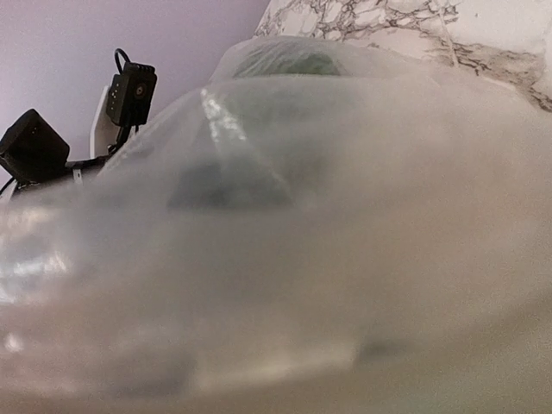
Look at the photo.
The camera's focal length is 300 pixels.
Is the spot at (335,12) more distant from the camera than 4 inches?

yes

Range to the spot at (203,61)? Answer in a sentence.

That's 20.4 inches.

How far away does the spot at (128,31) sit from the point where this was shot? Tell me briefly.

17.9 inches from the camera.

